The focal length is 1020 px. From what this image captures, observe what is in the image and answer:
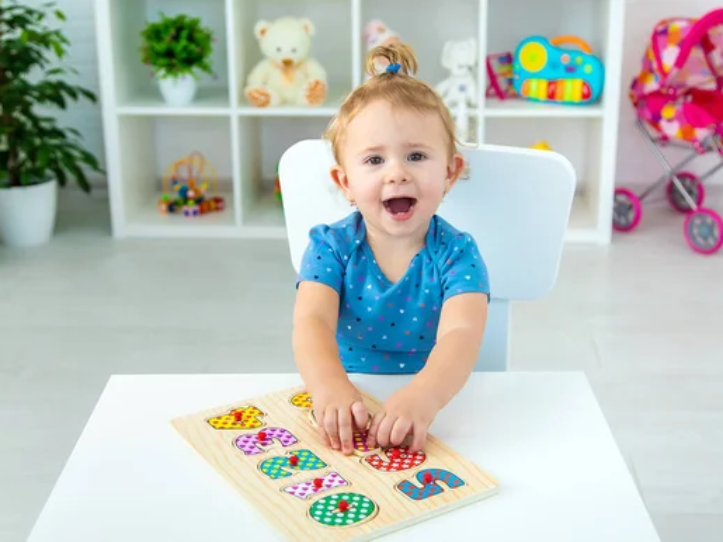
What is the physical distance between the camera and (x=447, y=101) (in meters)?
3.22

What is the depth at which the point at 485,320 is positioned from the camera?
1.11 metres

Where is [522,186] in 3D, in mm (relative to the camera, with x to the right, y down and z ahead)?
(191, -101, 1212)

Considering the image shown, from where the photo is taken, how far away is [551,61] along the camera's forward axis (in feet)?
10.7

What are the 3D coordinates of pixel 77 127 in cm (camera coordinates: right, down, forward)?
(-104, -53, 377)

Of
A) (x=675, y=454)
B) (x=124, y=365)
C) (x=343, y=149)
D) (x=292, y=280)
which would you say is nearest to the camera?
(x=343, y=149)

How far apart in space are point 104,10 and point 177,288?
0.96 meters

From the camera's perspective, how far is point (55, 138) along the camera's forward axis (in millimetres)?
3205

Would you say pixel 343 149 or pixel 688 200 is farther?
pixel 688 200

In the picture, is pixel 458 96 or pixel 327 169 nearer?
pixel 327 169

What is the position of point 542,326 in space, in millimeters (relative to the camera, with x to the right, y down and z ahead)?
(455, 139, 2571)

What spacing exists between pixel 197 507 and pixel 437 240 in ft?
1.63

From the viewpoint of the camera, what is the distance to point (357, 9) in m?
3.15

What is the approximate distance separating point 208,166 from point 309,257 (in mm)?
2650

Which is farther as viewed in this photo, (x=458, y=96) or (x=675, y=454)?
(x=458, y=96)

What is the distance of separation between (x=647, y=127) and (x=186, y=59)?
1600mm

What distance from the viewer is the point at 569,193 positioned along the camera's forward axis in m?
1.20

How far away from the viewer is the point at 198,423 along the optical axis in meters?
0.91

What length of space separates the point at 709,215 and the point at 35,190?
2.06 meters

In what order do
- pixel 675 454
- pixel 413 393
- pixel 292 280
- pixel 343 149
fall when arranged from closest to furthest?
pixel 413 393 < pixel 343 149 < pixel 675 454 < pixel 292 280

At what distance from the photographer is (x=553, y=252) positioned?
4.04 ft

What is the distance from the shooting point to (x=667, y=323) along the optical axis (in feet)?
8.45

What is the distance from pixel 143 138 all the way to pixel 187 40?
480 mm
